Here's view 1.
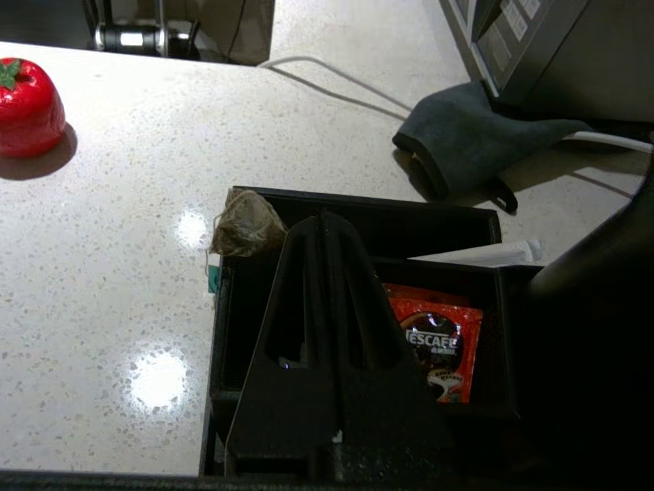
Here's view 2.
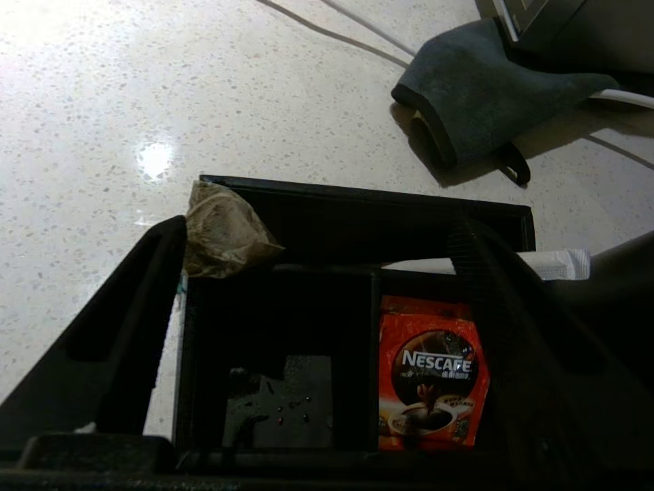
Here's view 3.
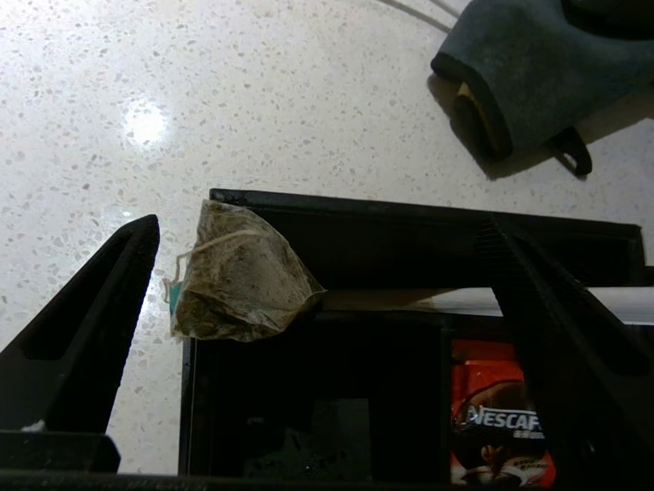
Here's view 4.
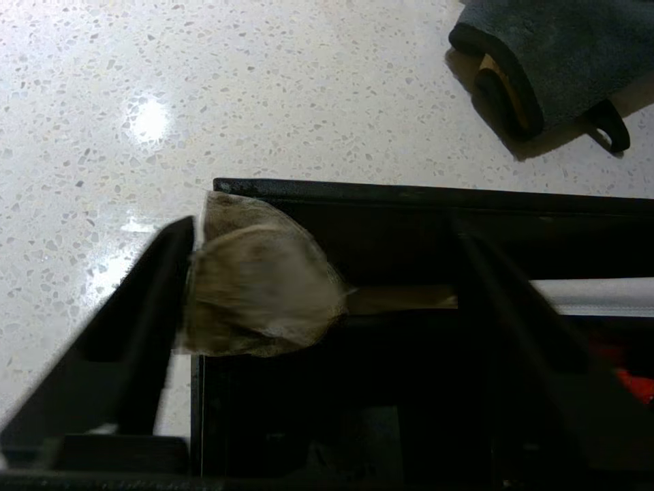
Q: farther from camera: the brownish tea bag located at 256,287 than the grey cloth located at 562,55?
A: no
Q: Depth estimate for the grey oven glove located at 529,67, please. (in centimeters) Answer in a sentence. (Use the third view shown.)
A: The depth of the grey oven glove located at 529,67 is 27.9 cm.
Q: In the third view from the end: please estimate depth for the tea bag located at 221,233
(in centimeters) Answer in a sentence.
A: The tea bag located at 221,233 lies at roughly 16.5 cm from the camera.
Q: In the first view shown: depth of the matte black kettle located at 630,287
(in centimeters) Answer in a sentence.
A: The distance between the camera and the matte black kettle located at 630,287 comes out to 19.8 cm.
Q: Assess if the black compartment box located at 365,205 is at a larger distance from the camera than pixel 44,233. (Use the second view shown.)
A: no
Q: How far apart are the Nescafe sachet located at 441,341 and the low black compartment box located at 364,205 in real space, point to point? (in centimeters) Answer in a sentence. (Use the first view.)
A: The vector from the Nescafe sachet located at 441,341 to the low black compartment box located at 364,205 has a length of 9.2 cm.
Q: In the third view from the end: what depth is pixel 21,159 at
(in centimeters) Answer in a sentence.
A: From the lens, pixel 21,159 is about 26.9 cm away.
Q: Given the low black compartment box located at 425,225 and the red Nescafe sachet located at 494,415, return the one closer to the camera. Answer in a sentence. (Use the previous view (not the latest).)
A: Looking at the low black compartment box located at 425,225 and the red Nescafe sachet located at 494,415, the camera sits closer to the low black compartment box.
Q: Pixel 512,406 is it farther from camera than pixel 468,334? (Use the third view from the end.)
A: no
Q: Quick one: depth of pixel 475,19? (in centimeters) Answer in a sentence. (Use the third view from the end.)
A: Pixel 475,19 is at a depth of 43.8 cm.
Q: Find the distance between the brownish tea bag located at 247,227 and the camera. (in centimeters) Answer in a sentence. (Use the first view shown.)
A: The photo places the brownish tea bag located at 247,227 at a depth of 22.7 cm.
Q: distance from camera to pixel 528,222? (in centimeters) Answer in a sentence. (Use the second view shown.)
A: The z-distance from the camera to pixel 528,222 is 22.2 cm.
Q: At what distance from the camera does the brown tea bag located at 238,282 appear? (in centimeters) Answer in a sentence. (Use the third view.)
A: Seen from the camera, the brown tea bag located at 238,282 lies at a depth of 11.7 cm.
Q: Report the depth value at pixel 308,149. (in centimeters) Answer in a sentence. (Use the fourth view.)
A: Pixel 308,149 is at a depth of 23.6 cm.
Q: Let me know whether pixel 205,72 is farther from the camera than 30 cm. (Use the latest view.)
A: no
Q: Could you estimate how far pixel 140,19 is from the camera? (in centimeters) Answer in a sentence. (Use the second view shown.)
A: The estimated depth of pixel 140,19 from the camera is 34.2 cm.
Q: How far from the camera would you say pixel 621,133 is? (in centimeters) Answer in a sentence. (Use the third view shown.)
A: Seen from the camera, pixel 621,133 lies at a depth of 33.5 cm.
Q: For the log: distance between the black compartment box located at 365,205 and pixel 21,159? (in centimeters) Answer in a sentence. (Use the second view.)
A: Measured in 3D, the distance from the black compartment box located at 365,205 to pixel 21,159 is 23.0 cm.
